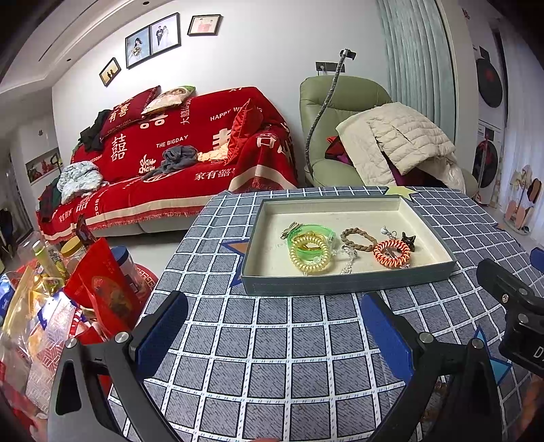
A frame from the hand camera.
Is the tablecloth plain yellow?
No, it's dark with a white grid pattern.

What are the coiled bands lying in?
A shallow tray.

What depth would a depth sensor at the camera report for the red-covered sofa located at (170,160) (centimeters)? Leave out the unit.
125.1

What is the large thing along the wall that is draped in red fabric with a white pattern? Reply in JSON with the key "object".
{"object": "sofa"}

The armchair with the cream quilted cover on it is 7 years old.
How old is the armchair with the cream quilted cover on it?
The armchair is 7 years old.

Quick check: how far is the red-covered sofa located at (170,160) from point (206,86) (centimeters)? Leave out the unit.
87.4

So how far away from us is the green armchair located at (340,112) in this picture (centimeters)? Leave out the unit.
116.3

